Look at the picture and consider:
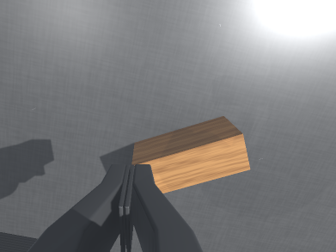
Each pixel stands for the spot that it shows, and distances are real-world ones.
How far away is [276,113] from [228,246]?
0.594 ft

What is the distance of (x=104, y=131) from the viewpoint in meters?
0.249

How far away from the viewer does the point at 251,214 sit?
0.300 metres

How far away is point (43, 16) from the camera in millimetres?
208

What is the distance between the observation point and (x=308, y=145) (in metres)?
0.274

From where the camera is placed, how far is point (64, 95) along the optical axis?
23.3 centimetres

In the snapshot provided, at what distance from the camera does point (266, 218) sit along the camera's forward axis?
0.303m

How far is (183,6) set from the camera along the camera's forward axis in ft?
0.710

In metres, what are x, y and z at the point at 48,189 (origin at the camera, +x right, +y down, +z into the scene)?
(-0.141, 0.075, 0.266)

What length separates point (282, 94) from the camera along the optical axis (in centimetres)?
25.3

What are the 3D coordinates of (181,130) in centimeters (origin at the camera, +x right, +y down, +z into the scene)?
(1.4, 0.4, 25.0)

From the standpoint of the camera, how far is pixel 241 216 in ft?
0.984

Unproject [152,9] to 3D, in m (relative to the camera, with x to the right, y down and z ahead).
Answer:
(-0.015, -0.107, 0.215)
